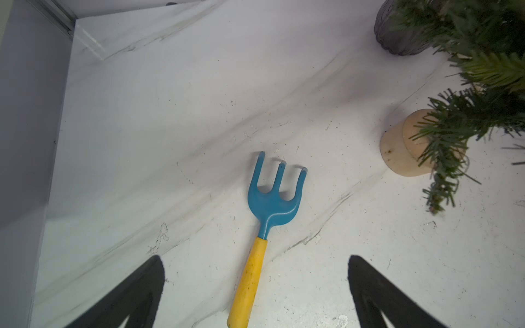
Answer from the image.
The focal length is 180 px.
(1) Is the fingertip distance to the yellow handle shorter than 40 cm? Format: JSON
Solution: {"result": true}
